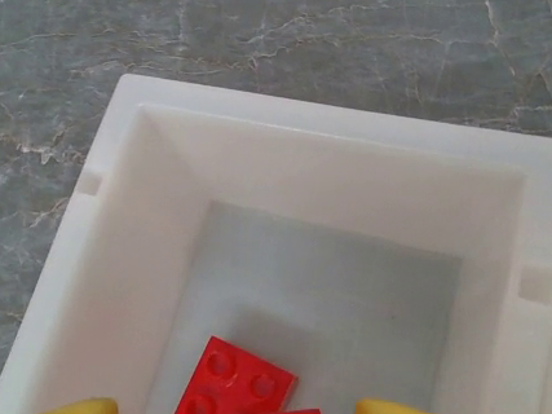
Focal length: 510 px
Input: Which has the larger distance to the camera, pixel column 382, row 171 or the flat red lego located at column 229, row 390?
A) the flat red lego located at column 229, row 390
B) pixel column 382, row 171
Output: A)
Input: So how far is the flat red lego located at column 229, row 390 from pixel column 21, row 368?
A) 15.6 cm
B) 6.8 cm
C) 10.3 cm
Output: B)
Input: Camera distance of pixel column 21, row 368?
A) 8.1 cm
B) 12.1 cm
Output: B)
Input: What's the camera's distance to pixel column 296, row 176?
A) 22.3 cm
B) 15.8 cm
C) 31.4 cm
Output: B)
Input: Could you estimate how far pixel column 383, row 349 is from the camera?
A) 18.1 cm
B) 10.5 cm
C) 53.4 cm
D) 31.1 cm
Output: A)
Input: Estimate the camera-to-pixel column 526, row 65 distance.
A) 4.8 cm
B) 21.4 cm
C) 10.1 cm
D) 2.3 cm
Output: B)
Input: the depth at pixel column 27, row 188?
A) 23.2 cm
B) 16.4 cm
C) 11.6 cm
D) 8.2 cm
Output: A)
